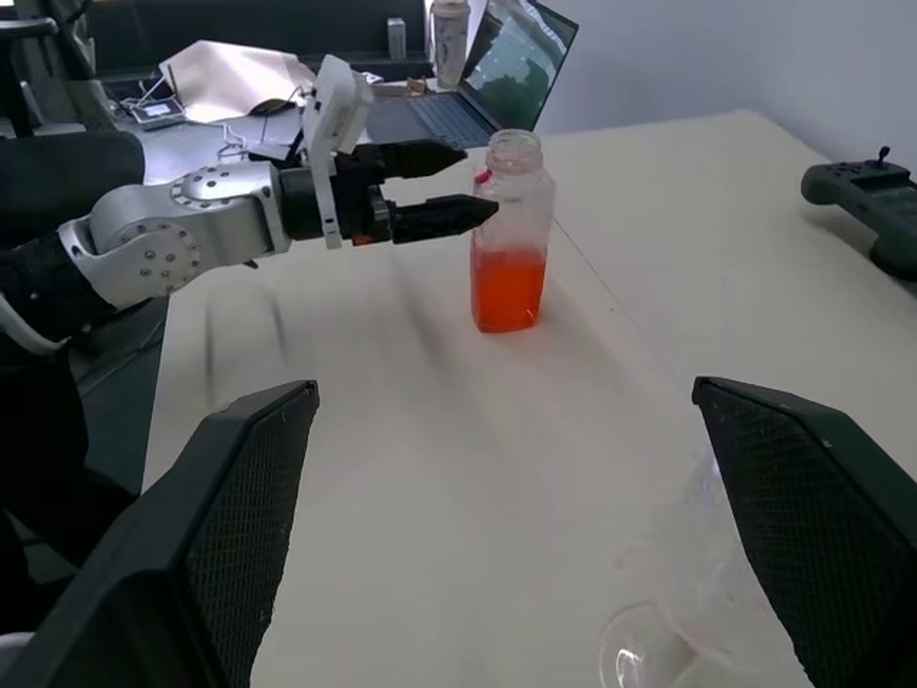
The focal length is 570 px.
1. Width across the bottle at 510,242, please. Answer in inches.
Maybe 2.2 inches.
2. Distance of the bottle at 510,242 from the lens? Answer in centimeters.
Its depth is about 41.0 centimeters.
